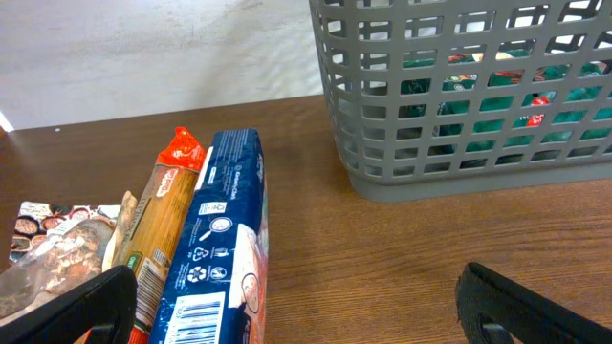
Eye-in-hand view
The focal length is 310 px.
1. Report fingertip-to-orange packet at (163, 225) range. [centimeters]
21.4
2. Are my finger tips less than 40 cm off from the blue packet at (215, 249)? Reply YES or NO.
YES.
